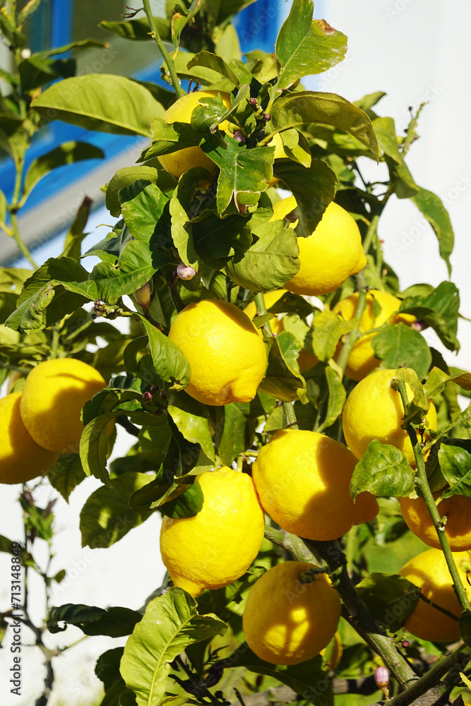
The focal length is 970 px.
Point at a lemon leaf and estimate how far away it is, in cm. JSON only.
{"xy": [383, 472], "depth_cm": 54.9}
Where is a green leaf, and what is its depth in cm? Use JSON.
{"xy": [100, 104], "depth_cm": 77.0}
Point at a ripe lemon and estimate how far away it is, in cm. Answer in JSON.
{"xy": [214, 534], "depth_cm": 60.4}
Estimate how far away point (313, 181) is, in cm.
59.5
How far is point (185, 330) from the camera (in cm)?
56.7
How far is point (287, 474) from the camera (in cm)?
61.2
